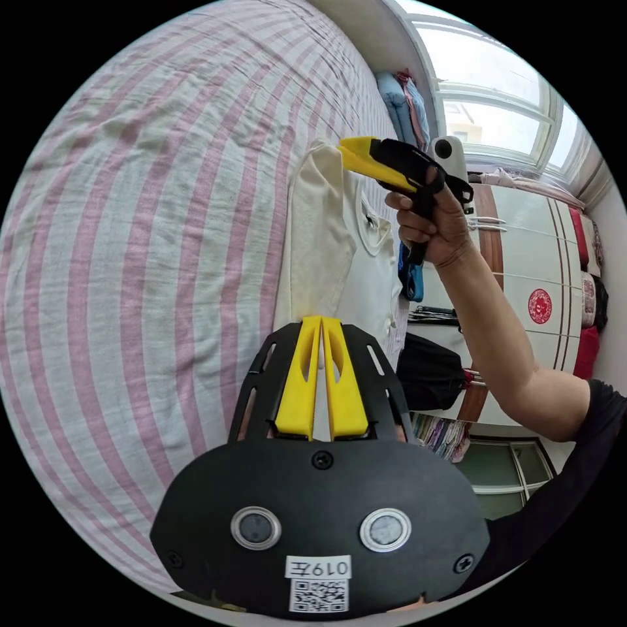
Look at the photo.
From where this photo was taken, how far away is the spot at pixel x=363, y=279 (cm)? Around 35.3 centimetres
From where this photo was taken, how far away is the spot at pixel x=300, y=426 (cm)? Around 6.1 centimetres
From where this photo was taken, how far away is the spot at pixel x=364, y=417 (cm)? Around 6.3 centimetres
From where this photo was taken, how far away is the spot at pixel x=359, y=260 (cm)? Around 32.7 centimetres
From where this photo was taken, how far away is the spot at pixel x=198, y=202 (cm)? Around 9.9 centimetres
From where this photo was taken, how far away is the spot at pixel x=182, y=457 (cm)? Around 9.6 centimetres
